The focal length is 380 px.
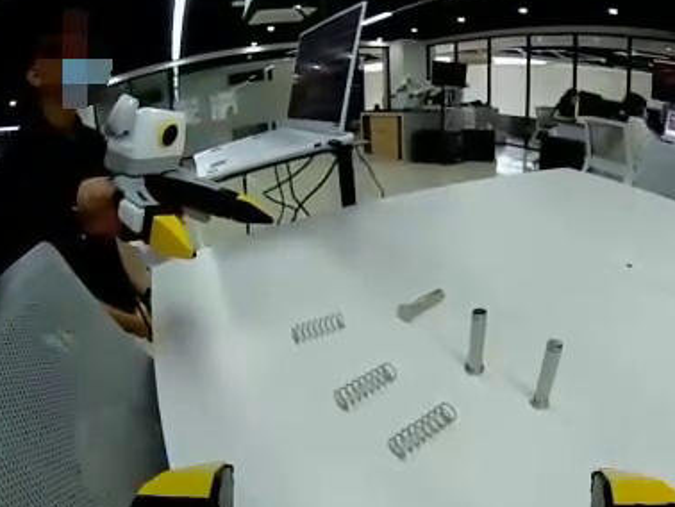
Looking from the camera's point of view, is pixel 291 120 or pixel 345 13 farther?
pixel 291 120

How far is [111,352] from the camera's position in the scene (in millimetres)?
311

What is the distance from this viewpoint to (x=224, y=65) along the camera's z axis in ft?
17.420

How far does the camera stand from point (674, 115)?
6.892 ft

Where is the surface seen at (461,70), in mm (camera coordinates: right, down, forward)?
(1559, -2565, 4543)

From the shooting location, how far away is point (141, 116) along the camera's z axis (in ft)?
1.024

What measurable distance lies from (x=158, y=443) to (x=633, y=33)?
6481 mm

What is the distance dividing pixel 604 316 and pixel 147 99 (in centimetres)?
653.9

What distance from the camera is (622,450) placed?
178 millimetres

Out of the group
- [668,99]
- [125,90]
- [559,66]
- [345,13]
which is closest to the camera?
[345,13]

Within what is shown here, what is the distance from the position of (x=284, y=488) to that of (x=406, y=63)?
668.6cm

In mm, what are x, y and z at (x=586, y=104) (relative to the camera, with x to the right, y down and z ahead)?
(3190, -2172, 4000)

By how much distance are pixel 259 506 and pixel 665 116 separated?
3.728 meters

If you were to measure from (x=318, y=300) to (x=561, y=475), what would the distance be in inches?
12.13

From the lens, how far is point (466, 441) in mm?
221

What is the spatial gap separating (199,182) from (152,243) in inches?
4.83

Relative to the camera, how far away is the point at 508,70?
5143mm

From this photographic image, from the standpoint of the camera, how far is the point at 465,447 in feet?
0.712

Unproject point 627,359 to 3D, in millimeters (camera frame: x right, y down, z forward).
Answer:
(261, 90, 257)

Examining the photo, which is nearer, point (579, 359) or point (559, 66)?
point (579, 359)

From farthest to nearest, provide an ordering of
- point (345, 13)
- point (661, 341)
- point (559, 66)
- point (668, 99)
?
point (559, 66)
point (668, 99)
point (345, 13)
point (661, 341)

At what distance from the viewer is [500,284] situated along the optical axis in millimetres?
411

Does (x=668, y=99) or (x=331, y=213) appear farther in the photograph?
(x=668, y=99)
